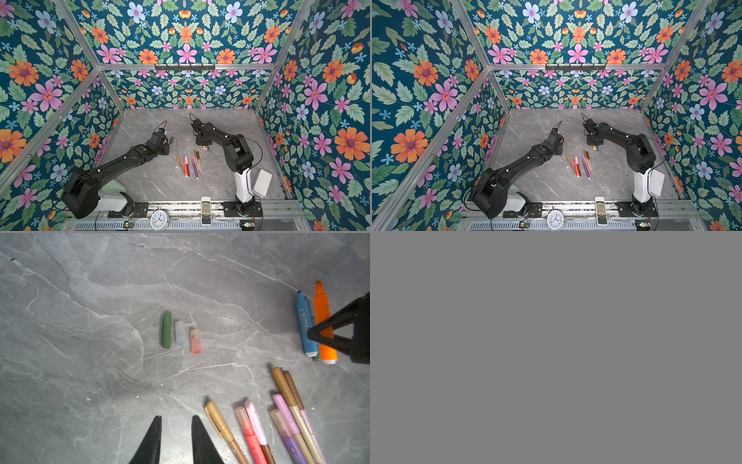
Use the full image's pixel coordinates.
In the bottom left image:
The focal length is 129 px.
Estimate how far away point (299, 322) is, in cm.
25.0
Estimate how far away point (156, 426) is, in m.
0.080
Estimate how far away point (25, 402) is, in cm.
18.2
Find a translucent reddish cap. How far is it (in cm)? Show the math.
Position in the image: (196, 341)
Edges: (195, 329), (196, 353)
Size in the image = sqrt((196 - 195)**2 + (353 - 329)**2) = 24 px
True size ~ 3.8 cm
Depth = focal length * true size / size in the image = 129 * 3.8 / 24 = 20.4 cm
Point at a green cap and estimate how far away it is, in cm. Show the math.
Position in the image: (166, 329)
Edges: (165, 348), (166, 311)
Size in the image = sqrt((166 - 165)**2 + (348 - 311)**2) = 37 px
True size ~ 5.8 cm
Depth = focal length * true size / size in the image = 129 * 5.8 / 37 = 20.2 cm
